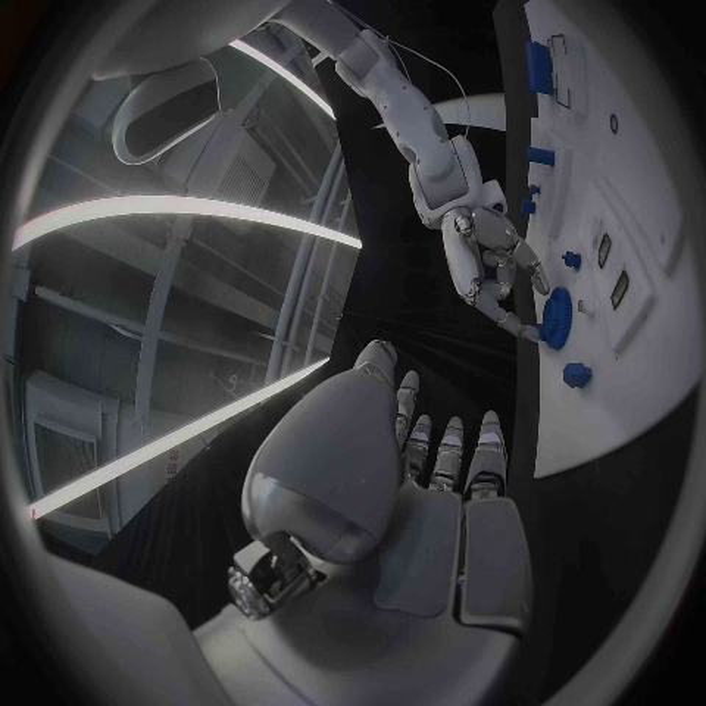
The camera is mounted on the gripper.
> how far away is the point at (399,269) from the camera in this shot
About 148.7 centimetres.
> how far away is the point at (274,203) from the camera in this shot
About 221.8 centimetres.
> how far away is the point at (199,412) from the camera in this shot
About 193.3 centimetres.
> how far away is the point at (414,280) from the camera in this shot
About 137.9 centimetres.
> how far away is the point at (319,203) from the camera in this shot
About 238.0 centimetres.
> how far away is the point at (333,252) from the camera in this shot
About 275.9 centimetres.
